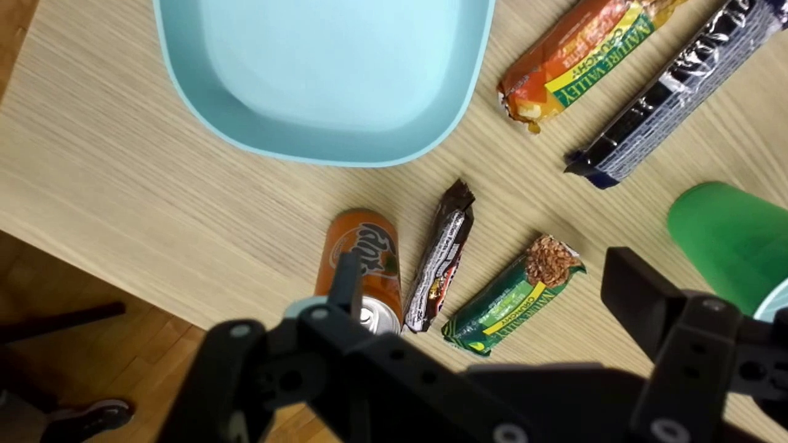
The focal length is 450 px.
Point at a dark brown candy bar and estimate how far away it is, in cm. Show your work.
Position in the image: (439, 264)
Endpoints: (424, 251), (459, 263)
Apparent span = √((459 - 424)² + (263 - 251)²) = 37 px
True span ≈ 2.9 cm
Distance from the camera = focal length · true span / apparent span = 450 · 2.9 / 37 = 35.3 cm
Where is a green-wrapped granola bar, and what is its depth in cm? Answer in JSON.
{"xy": [514, 305], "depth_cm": 36.2}
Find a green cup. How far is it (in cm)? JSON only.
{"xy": [730, 240], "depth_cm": 30.3}
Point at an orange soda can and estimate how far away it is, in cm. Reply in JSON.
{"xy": [353, 243], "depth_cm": 30.7}
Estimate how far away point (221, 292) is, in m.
0.38
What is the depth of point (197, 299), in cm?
38.5
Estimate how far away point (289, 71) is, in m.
0.29
